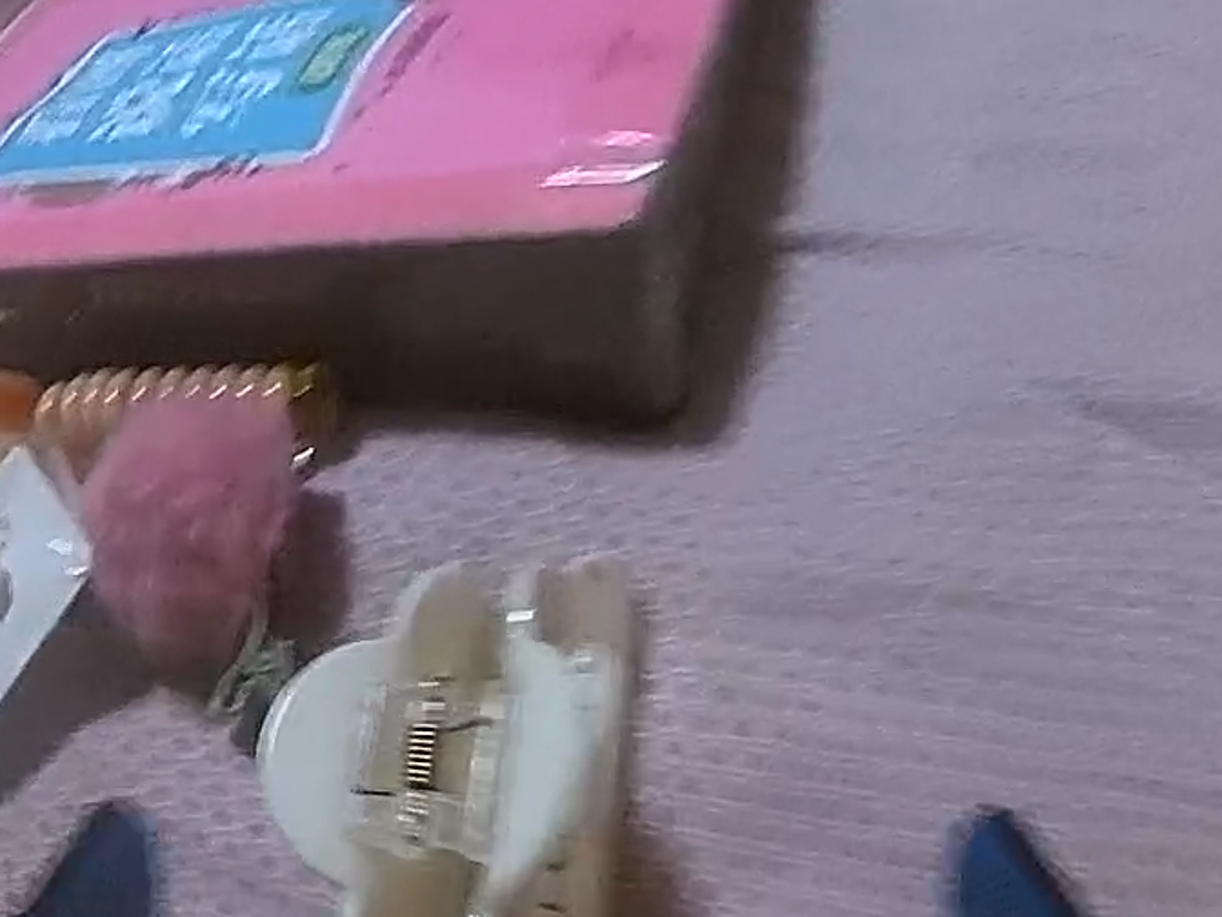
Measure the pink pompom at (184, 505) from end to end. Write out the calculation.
True size ≈ 4.0 cm
Opposite edges: (140, 648), (218, 398)
Size in pixels = √((218 - 140)² + (648 - 398)²) = 262 px
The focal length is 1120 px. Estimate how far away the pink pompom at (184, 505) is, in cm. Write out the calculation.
Distance = focal length · true size / size in pixels = 1120 · 4.0 / 262 = 17.1 cm
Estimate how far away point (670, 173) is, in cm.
16.7
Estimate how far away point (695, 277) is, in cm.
19.3
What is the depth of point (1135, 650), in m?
0.138
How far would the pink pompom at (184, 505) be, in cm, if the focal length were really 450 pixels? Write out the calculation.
Distance = focal length · true size / size in pixels = 450 · 4.0 / 262 = 6.9 cm
